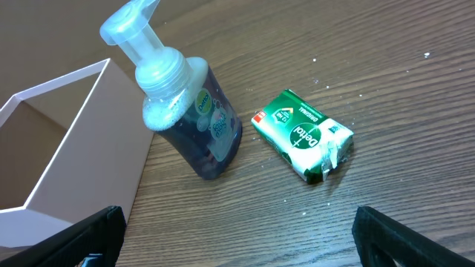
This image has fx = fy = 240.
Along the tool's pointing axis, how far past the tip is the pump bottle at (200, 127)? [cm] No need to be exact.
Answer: The pump bottle at (200, 127) is 12 cm ahead.
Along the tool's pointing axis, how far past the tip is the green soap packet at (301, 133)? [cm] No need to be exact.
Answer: The green soap packet at (301, 133) is 12 cm ahead.
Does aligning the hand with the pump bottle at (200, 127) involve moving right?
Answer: no
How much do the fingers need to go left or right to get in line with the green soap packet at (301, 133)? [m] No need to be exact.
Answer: Looks like 0.06 m to the right.
